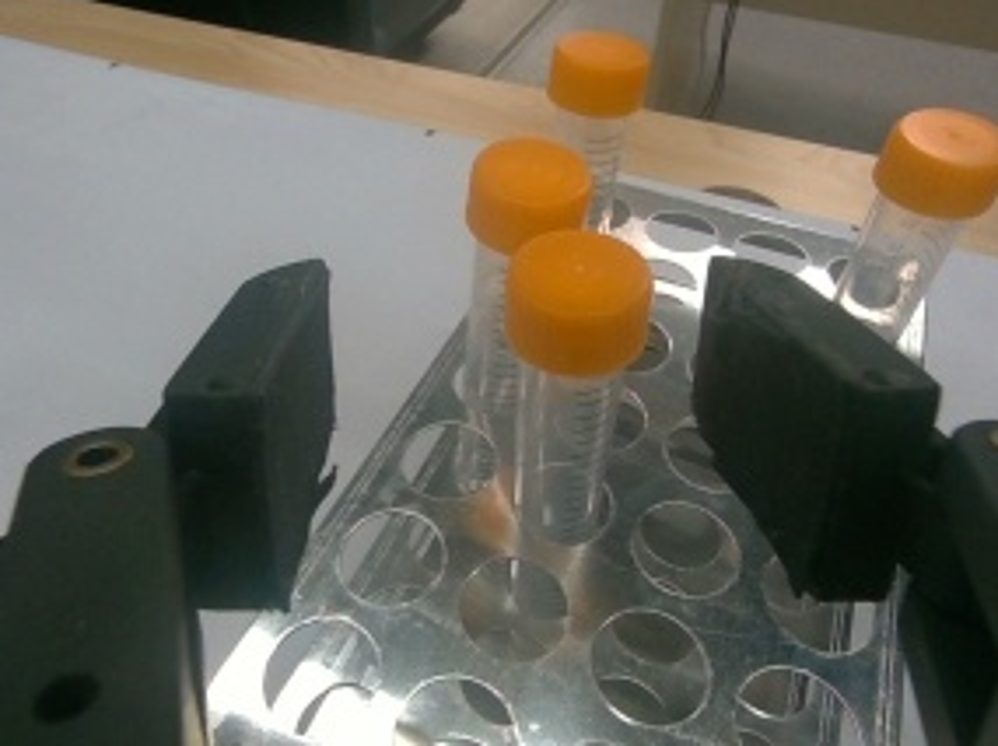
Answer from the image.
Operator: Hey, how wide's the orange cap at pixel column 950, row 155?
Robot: 0.8 in.
